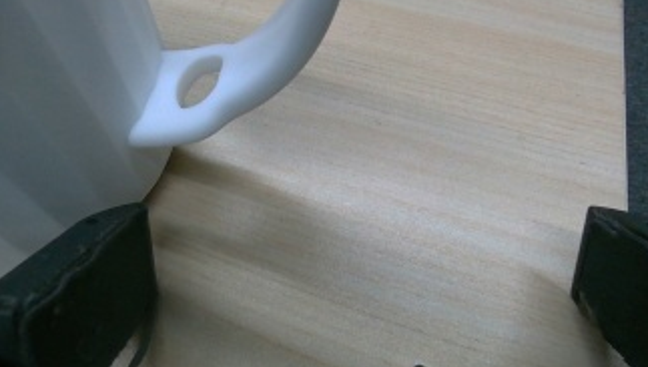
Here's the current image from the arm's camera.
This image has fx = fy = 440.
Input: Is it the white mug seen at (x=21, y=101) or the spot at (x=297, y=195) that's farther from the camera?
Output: The more distant is the spot at (x=297, y=195).
